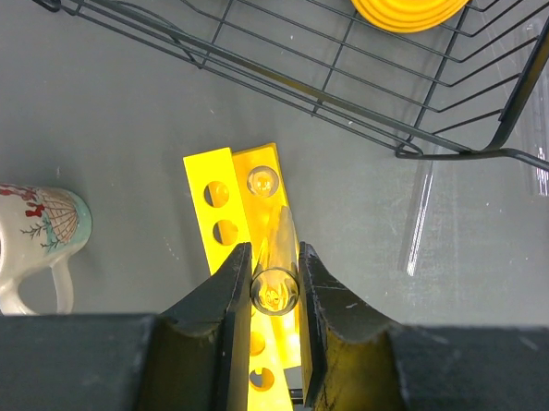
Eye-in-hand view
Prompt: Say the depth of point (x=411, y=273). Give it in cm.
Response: Depth: 38.3 cm.

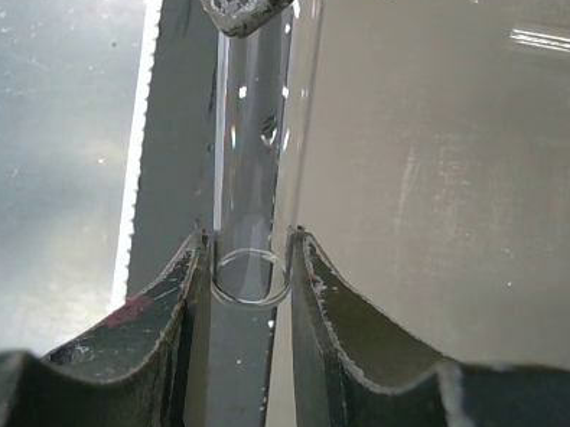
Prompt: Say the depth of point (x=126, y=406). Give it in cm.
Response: Depth: 4.3 cm.

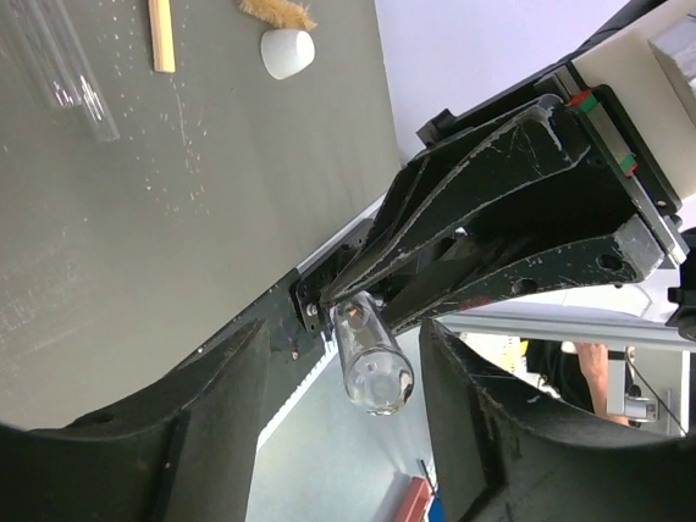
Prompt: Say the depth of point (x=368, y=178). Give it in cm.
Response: Depth: 65.3 cm.

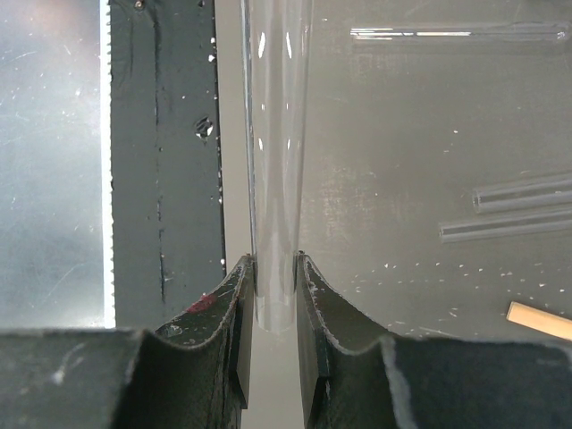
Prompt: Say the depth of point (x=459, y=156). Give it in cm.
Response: Depth: 25.5 cm.

